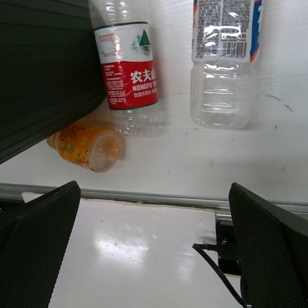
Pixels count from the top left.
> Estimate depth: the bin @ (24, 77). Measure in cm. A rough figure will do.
21
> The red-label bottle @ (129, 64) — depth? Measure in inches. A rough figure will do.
11
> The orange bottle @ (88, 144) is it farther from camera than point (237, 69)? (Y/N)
Y
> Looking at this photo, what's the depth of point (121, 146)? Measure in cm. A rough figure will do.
39
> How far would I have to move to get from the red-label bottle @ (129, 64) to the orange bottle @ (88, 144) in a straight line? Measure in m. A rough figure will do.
0.12
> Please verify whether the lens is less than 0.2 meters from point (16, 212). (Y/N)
Y
